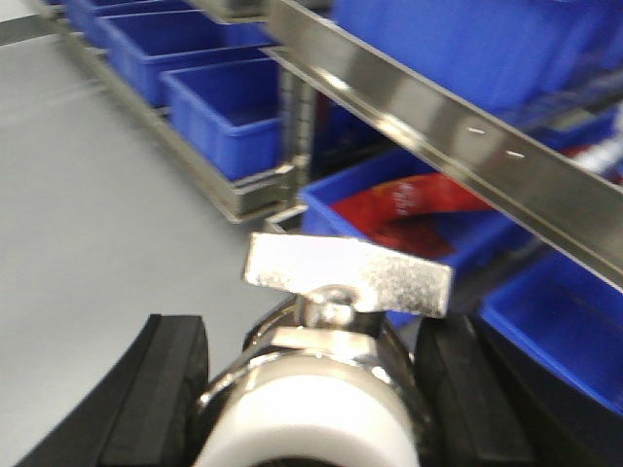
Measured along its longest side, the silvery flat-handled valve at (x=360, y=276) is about 5 centimeters.
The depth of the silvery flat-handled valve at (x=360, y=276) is 11 centimeters.
